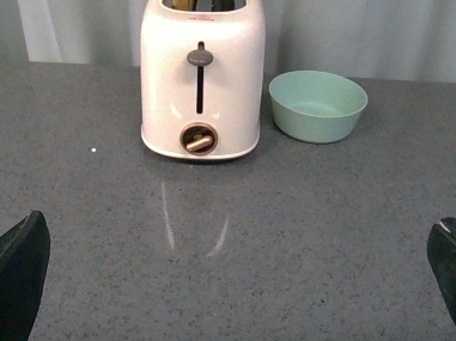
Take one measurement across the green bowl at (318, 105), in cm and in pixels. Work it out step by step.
Physical size ≈ 11.5 cm
Opposite edges: (272, 107), (364, 107)
Size in the image = 364 - 272 = 92 px
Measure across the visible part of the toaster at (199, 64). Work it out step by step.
Physical size ≈ 12.3 cm
Opposite edges: (140, 64), (262, 64)
Size in the image = 262 - 140 = 122 px
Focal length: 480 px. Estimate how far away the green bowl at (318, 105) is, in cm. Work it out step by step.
Distance = focal length * physical size / size in the image = 480 * 11.5 / 92 = 60.0 cm
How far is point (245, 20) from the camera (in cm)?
46.3
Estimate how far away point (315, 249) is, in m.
0.428
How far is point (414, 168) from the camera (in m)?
0.539
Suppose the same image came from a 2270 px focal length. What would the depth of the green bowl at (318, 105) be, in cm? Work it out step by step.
Distance = focal length * physical size / size in the image = 2270 * 11.5 / 92 = 283.8 cm
